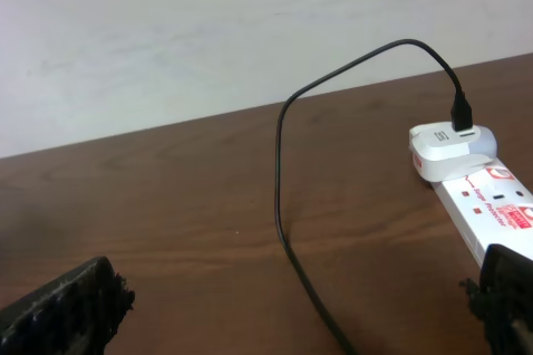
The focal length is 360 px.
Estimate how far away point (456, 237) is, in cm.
29.8
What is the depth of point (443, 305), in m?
0.251
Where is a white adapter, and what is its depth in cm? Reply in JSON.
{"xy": [452, 153], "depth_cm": 31.6}
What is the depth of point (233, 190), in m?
0.427
